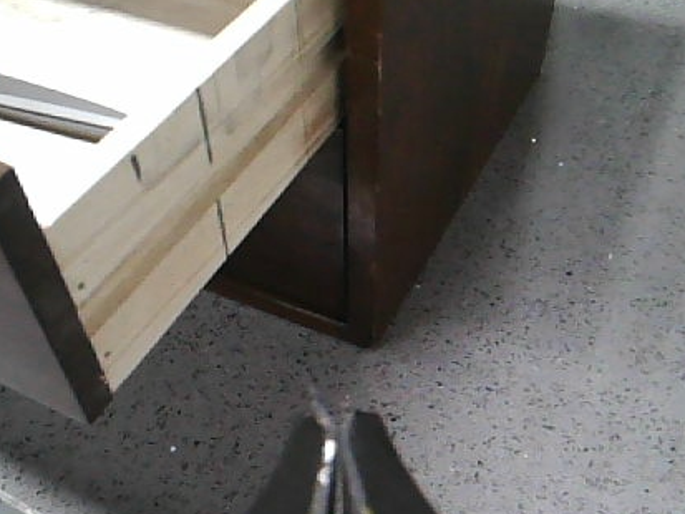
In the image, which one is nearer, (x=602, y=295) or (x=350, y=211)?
(x=350, y=211)

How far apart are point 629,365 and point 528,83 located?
7.89 inches

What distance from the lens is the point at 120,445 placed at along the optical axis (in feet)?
1.060

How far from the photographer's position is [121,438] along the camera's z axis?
0.325 metres

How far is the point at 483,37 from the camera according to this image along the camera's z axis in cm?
35.4

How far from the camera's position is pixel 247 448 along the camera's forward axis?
320 mm

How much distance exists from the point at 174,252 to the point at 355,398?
14.8 cm

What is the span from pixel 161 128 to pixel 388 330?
195mm

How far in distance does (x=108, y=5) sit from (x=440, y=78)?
0.448 ft

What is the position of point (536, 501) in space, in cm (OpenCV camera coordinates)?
(7.2, 9.0, 30.2)

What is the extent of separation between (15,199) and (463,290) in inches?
10.11

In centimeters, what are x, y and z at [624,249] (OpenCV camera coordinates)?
(13.6, -0.4, 39.5)

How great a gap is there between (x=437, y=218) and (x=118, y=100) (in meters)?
0.161

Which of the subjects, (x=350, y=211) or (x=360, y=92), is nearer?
(x=360, y=92)

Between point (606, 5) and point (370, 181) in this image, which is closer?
point (370, 181)

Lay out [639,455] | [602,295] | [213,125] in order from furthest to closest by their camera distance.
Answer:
[602,295], [639,455], [213,125]

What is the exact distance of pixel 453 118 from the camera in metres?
0.350

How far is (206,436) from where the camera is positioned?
0.325 metres

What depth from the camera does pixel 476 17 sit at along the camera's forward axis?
1.093 ft

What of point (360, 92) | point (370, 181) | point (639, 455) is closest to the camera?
point (360, 92)

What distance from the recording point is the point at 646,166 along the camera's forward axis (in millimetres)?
441

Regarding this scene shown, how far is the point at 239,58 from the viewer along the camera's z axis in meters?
0.208

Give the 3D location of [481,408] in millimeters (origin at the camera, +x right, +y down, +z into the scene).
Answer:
(57, 62, 331)
